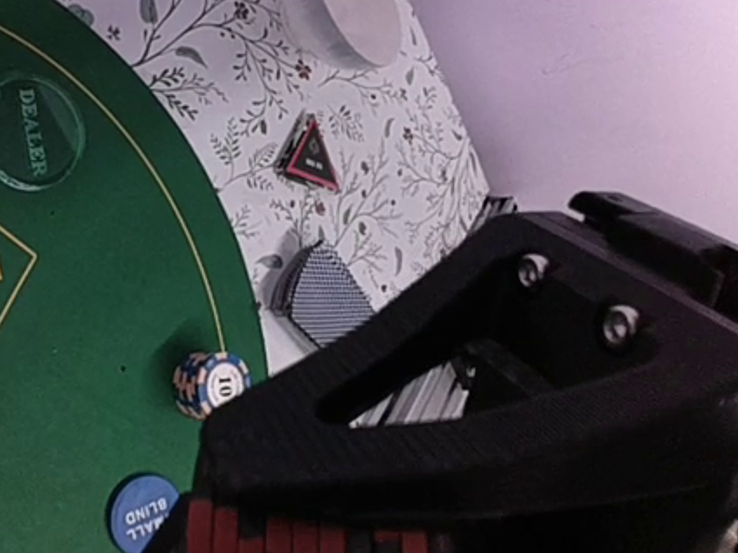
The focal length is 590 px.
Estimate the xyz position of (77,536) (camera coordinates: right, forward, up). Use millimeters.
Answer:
(-145, 260, -137)

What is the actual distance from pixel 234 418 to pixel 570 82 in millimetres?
729

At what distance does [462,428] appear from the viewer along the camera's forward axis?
2.85 inches

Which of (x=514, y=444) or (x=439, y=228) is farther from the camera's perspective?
(x=439, y=228)

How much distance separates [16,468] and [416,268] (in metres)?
0.407

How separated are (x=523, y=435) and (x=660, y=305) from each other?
3.4cm

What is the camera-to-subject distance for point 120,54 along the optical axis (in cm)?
31.7

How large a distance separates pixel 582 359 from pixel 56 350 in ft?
0.846

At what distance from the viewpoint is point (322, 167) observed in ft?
1.492

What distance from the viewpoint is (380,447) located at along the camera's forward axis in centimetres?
7.1

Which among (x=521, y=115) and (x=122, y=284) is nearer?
(x=122, y=284)

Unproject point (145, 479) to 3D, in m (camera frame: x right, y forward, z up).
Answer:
(-0.120, 0.297, -0.113)

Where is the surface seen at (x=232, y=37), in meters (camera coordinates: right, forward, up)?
(-0.098, 0.399, 0.173)

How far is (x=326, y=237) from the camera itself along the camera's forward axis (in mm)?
462

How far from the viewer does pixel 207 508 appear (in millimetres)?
73

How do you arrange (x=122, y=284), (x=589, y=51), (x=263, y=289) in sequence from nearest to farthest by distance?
(x=122, y=284), (x=263, y=289), (x=589, y=51)

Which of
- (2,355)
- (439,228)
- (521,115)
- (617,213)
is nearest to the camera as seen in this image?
(617,213)

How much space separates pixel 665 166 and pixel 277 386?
0.776m

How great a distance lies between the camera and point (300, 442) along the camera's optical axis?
0.239 ft

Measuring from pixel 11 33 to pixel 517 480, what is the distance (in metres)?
0.314

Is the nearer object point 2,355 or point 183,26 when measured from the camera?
point 2,355

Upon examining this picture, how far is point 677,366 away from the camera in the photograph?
0.075 metres

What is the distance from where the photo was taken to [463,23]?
69.7 cm
